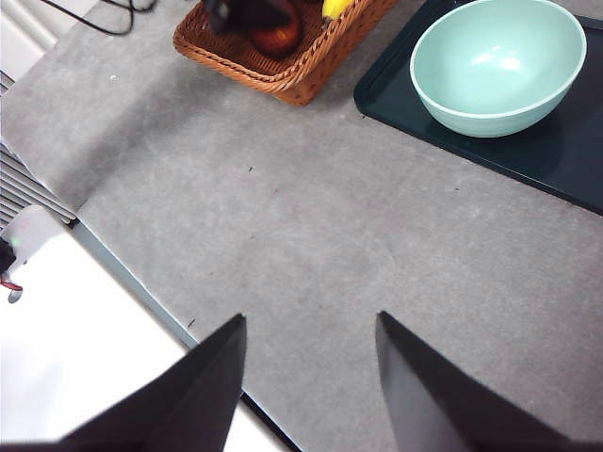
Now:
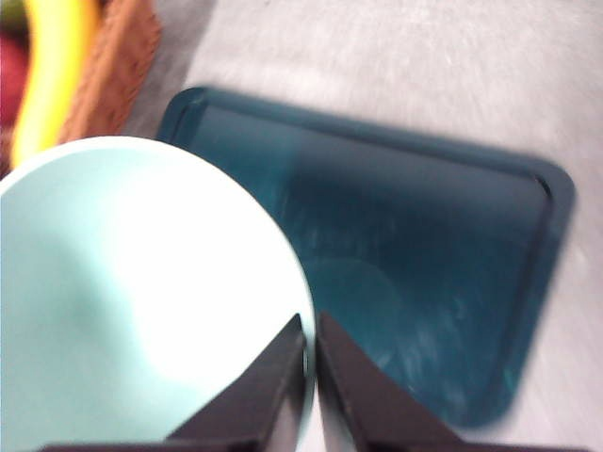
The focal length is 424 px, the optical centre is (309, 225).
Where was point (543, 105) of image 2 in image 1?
out of view
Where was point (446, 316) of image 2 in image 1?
out of view
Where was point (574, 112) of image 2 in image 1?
out of view
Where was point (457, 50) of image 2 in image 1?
out of view
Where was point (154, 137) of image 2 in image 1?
[408, 22]
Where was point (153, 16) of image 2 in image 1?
out of view
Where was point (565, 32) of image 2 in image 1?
out of view
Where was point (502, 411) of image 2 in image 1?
out of view
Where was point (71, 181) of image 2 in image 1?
out of view
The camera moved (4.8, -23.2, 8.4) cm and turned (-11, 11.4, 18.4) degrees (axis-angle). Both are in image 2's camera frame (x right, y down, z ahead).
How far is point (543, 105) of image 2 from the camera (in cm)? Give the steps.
In image 1: out of view, so can't triangulate
Estimated depth ≈ 24.7 cm
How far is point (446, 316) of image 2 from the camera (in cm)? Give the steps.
In image 1: out of view, so can't triangulate
Estimated depth ≈ 23.9 cm
